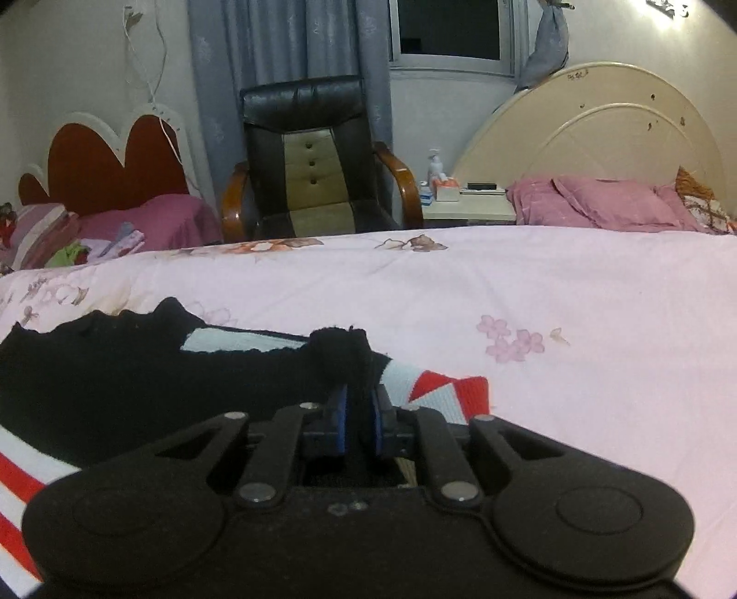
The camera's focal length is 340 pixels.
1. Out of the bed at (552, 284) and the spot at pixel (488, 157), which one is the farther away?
spot at pixel (488, 157)
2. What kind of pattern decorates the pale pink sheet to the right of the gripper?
A pink floral pattern
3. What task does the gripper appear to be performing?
The gripper appears to be grasping and handling a dark knitted garment, possibly to fold or move it.
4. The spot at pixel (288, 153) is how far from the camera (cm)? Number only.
107.8
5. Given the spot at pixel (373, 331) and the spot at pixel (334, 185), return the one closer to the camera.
spot at pixel (373, 331)
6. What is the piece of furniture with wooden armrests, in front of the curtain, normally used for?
It is normally used for sitting.
